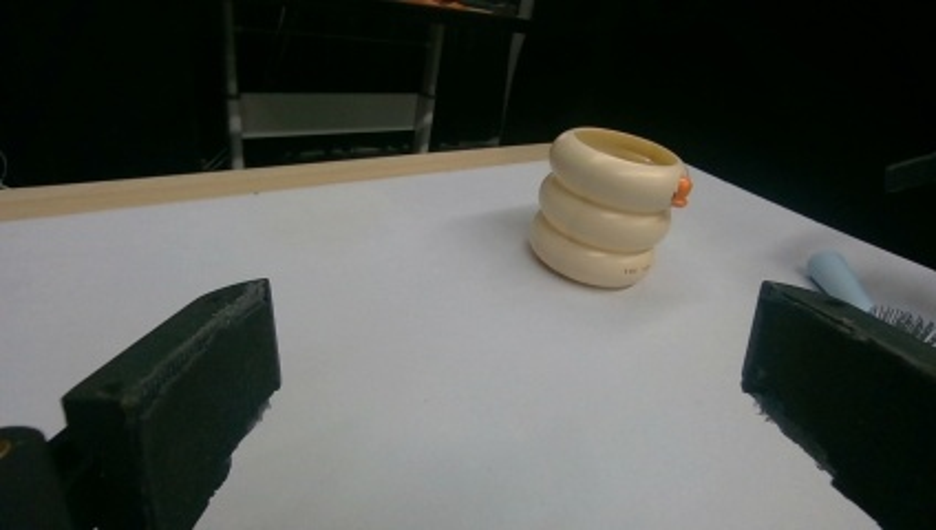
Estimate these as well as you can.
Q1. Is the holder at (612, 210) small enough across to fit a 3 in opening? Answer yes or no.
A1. no

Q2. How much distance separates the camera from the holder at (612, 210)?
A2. approximately 13 in

